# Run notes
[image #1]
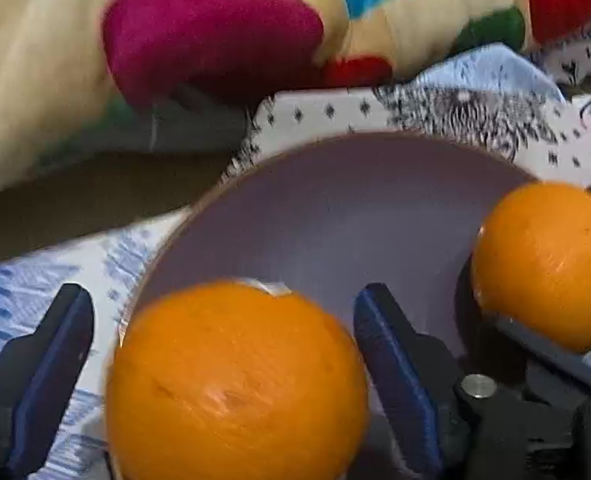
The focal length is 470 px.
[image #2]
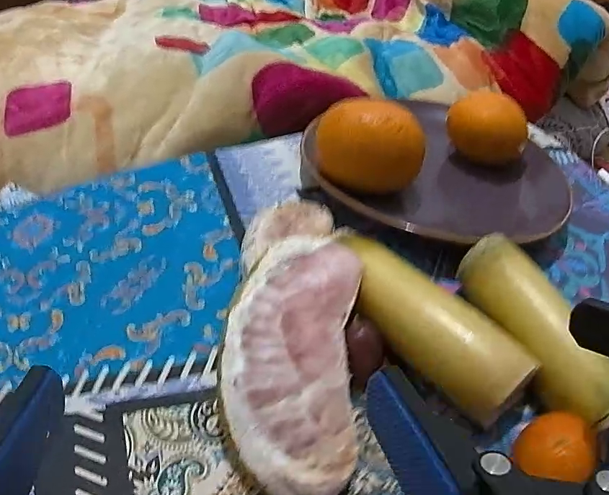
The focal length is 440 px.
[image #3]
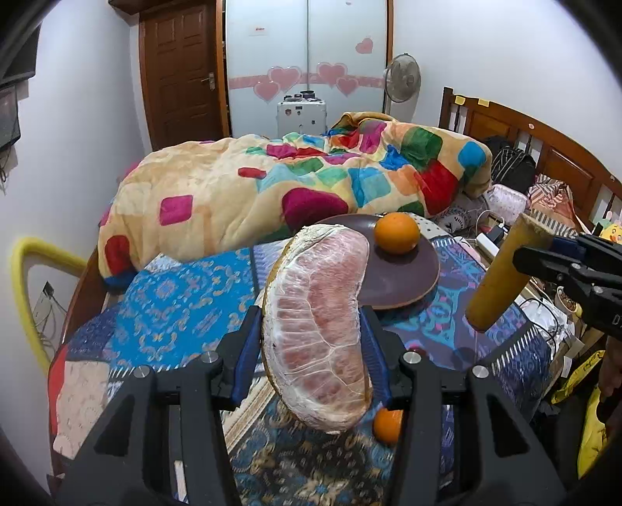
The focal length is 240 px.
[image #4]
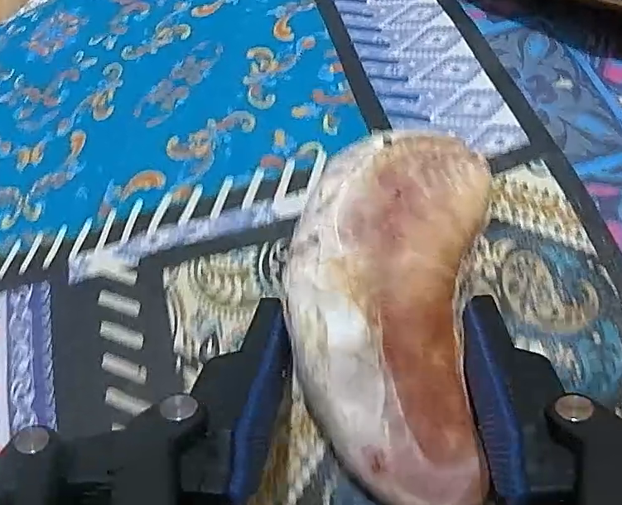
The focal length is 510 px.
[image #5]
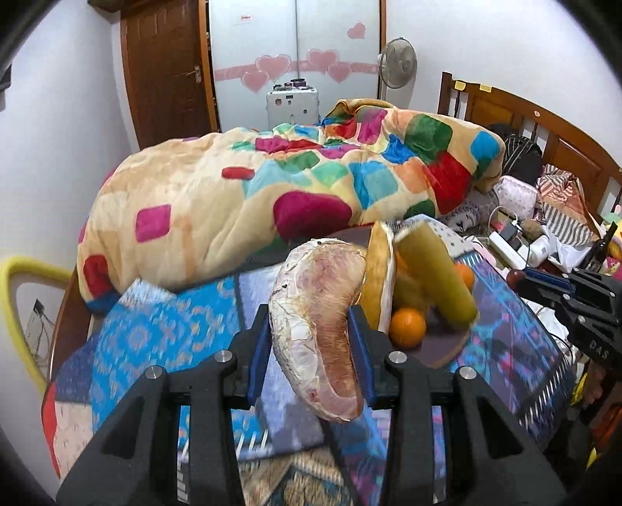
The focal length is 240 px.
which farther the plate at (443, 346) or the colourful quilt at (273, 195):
The colourful quilt
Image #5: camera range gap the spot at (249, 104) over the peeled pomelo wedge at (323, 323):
1.516 meters
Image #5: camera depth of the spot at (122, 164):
0.527 meters
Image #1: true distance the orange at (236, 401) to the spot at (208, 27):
0.235 meters
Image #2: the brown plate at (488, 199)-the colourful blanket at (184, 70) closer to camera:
The brown plate
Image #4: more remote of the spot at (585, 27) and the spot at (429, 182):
The spot at (585, 27)
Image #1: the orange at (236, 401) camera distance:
0.087 meters
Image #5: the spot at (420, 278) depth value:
0.182 meters
